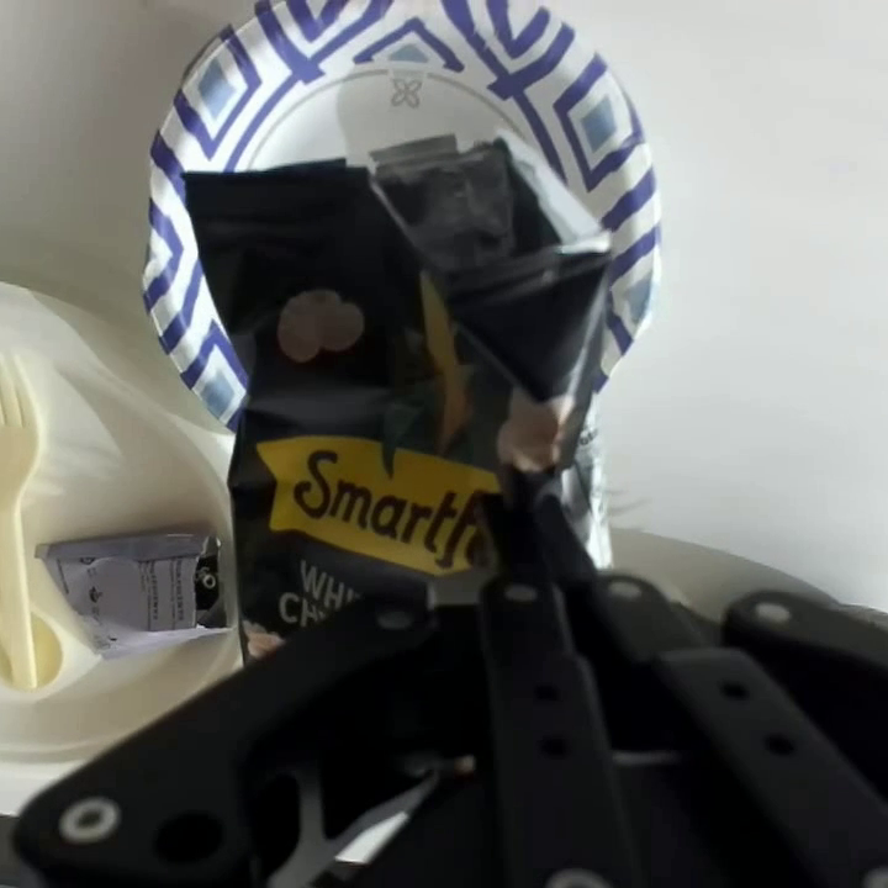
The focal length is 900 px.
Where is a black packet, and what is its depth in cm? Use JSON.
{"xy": [369, 405], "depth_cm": 15.9}
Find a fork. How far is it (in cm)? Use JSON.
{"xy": [6, 427], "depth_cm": 32.0}
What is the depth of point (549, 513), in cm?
15.7
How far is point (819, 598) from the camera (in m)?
0.36
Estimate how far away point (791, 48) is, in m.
0.26
